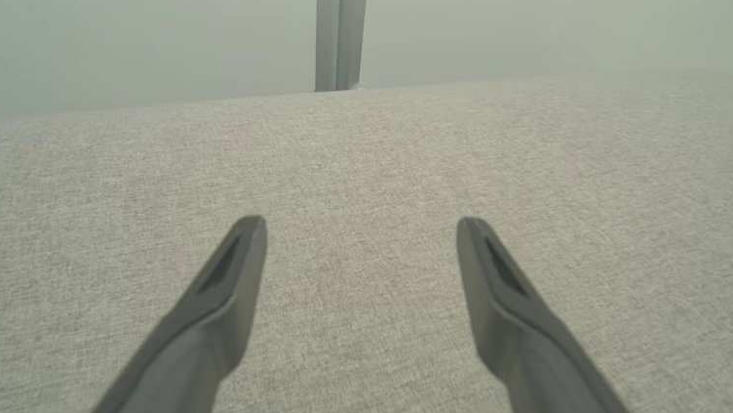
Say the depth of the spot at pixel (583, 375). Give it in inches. It's about 2.9 in away.
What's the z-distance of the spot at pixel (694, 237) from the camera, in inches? Estimated at 9.3 in.
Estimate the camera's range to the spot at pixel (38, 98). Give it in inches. Depth: 21.3 in.
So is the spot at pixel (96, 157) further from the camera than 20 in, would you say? no
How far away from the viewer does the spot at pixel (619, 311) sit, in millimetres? Somewhere near 190 mm.
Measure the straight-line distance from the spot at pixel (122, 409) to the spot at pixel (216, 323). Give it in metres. 0.021 m or so.
